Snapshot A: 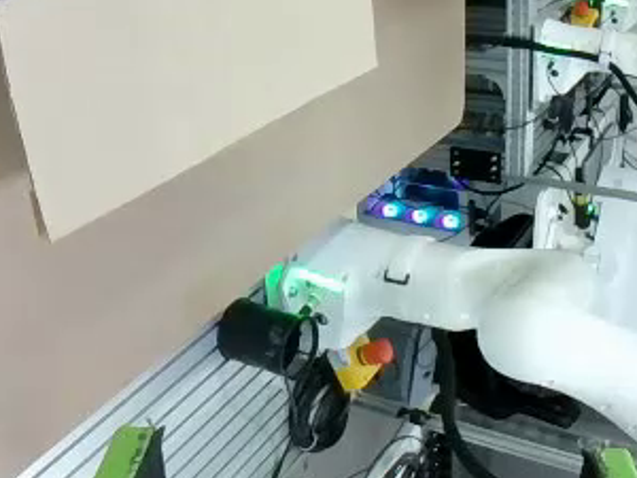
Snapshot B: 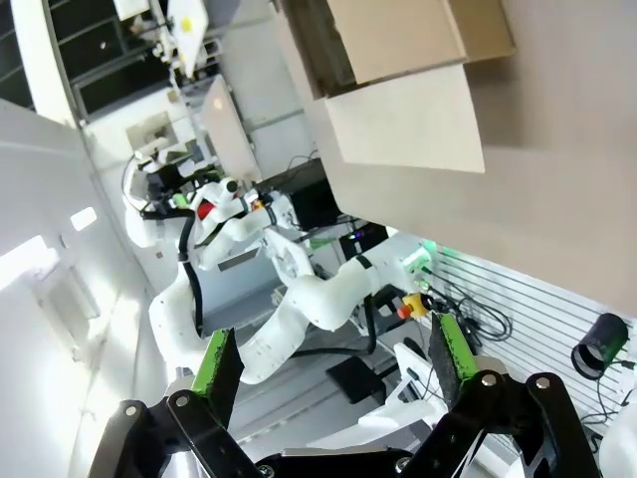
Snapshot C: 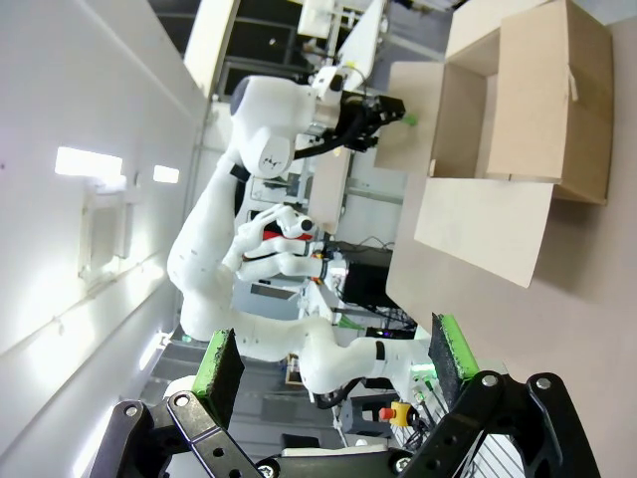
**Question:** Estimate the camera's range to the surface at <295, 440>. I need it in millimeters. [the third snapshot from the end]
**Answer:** The camera is 1132 millimetres from the surface at <295, 440>.

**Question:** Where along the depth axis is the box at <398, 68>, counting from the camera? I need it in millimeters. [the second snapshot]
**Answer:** Its depth is about 406 millimetres.

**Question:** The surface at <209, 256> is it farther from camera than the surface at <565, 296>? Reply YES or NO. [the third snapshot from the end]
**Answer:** NO

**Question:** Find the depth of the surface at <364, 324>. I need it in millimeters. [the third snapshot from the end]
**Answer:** I'd estimate 1045 millimetres.

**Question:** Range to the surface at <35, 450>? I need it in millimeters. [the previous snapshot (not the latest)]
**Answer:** Estimated at 1313 millimetres.

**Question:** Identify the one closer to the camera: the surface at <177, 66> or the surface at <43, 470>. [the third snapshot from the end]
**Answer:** Going with the surface at <177, 66>.

